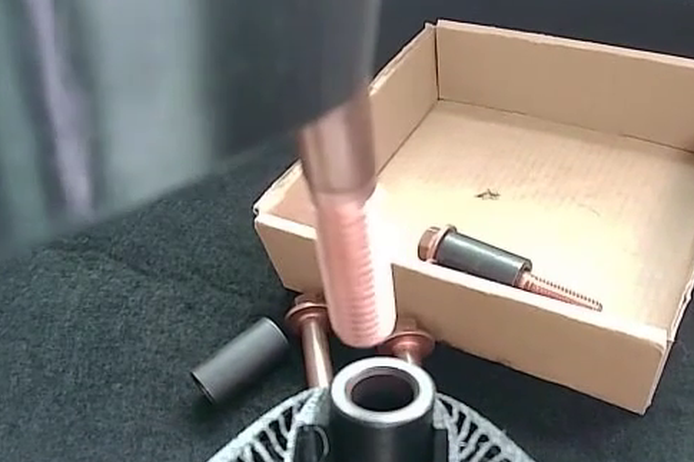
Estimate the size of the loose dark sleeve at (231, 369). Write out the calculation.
Actual span ≈ 3.8 cm
Opposite edges: (203, 392), (282, 331)
Span in pixels = √((282 - 203)² + (392 - 331)²) = 100 px
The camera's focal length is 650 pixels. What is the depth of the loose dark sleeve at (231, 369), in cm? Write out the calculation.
Depth = focal length · actual span / span in pixels = 650 · 3.8 / 100 = 24.7 cm
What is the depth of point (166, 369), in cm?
26.8
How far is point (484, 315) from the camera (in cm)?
22.5
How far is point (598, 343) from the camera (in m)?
0.210
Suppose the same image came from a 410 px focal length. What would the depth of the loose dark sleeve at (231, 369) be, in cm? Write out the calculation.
Depth = focal length · actual span / span in pixels = 410 · 3.8 / 100 = 15.6 cm
